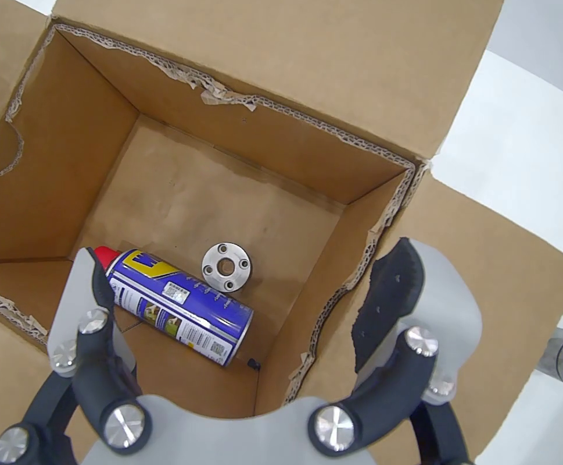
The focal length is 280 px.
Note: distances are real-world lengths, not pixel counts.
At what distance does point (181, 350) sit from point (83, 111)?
270mm

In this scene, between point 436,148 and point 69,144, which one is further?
point 69,144

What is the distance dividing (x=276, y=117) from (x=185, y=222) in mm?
189

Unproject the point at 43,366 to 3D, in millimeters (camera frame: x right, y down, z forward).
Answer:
(-169, 96, 169)

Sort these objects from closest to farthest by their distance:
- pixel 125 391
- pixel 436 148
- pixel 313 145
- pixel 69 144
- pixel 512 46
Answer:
pixel 125 391, pixel 436 148, pixel 313 145, pixel 69 144, pixel 512 46

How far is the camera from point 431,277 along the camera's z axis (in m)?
0.086

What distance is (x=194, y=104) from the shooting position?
0.235 metres

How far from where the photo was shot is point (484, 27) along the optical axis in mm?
180

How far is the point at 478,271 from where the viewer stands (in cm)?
18.6

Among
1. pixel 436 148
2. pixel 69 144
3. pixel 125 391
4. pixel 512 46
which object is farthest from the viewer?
pixel 512 46

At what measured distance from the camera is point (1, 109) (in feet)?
0.608

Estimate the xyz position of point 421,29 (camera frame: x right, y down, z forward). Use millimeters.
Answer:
(89, -129, 181)

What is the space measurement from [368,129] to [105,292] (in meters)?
0.172

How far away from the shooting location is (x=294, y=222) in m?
0.334

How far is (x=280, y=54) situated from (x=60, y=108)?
0.724 ft

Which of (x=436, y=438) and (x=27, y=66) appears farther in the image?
(x=27, y=66)

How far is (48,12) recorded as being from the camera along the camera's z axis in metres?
0.347

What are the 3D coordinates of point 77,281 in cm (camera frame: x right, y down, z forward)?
(-7.2, 1.8, 8.7)

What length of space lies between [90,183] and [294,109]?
0.275m

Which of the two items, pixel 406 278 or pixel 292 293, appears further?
pixel 292 293

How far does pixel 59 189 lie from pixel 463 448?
374 mm

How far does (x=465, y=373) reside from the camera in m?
0.183

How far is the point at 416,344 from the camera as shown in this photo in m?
0.075
